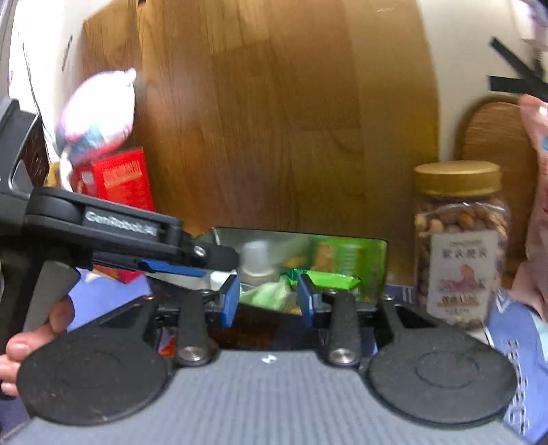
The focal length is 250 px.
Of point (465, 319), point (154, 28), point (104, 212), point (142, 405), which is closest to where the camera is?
point (142, 405)

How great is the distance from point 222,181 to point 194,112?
4.40 inches

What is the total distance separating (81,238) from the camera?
10.3cm

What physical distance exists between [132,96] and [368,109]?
1.128 ft

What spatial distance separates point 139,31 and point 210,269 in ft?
1.42

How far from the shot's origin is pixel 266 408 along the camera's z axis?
0.132ft

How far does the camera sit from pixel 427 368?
1.74 inches

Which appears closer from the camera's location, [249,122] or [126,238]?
[126,238]

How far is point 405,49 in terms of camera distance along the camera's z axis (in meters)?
0.20

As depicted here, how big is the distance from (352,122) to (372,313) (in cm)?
23.7

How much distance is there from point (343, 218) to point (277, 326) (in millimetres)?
193

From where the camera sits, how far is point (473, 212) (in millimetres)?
166

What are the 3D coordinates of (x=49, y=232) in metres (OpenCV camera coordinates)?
(-0.107, 0.006, 0.091)

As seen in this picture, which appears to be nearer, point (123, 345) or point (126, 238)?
point (123, 345)

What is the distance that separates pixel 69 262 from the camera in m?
0.12

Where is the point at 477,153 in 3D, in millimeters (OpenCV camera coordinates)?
(240, -76, 210)

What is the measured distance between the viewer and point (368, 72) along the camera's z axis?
0.23m

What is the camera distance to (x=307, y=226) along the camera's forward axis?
0.34 m

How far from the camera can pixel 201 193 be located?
1.284 feet

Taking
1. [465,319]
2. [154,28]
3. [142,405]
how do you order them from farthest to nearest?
1. [154,28]
2. [465,319]
3. [142,405]

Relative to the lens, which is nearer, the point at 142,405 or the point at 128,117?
the point at 142,405

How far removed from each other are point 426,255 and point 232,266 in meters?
0.17

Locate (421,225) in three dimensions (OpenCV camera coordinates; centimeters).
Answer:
(13.8, 0.5, 19.8)
